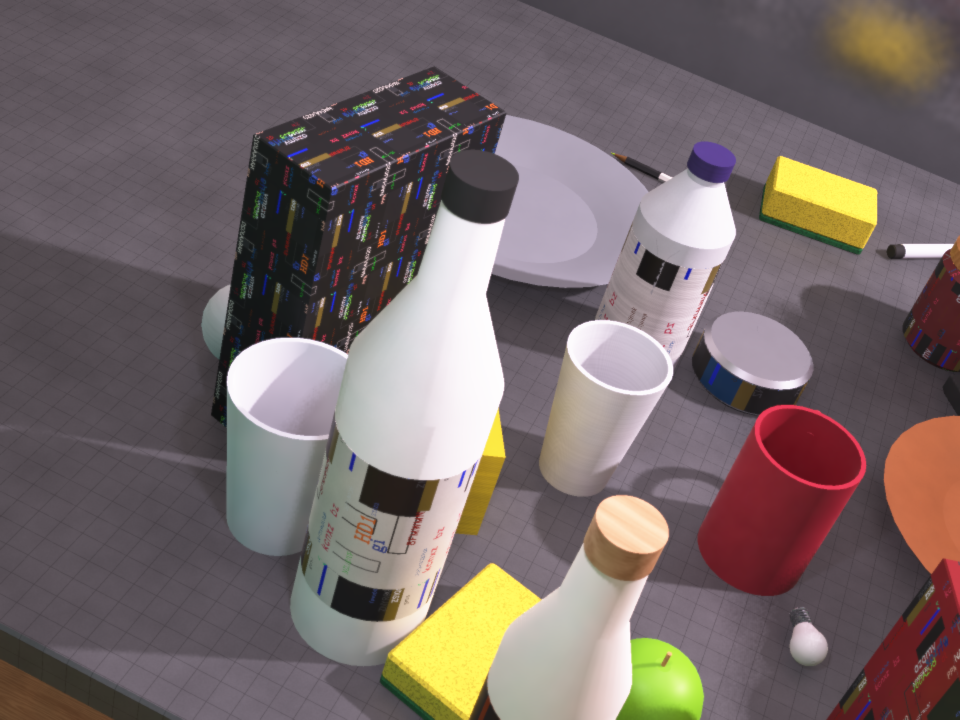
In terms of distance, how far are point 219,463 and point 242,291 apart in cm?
11.4

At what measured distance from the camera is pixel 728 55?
4.375ft

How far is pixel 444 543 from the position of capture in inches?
26.41

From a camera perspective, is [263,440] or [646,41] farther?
[646,41]

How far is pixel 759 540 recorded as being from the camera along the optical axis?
31.40 inches

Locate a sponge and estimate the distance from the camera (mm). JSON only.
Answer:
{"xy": [819, 205], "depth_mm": 1146}

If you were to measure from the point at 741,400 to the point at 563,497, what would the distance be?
17.8 centimetres

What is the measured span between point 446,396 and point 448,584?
0.213 meters

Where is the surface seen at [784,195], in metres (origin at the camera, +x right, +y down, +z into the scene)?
(0.267, -0.144, 1.148)

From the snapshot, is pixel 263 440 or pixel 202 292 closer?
pixel 263 440

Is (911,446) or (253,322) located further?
(911,446)

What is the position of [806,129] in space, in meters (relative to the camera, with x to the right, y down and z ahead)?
(0.330, -0.233, 1.326)

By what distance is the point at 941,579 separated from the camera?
621mm

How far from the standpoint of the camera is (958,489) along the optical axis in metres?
0.947

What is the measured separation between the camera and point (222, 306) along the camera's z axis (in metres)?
0.832

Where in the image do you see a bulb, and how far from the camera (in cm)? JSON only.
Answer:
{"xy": [806, 639], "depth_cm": 78.0}

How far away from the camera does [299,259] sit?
711 mm

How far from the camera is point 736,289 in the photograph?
107.8 cm

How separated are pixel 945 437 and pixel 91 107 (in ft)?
2.332
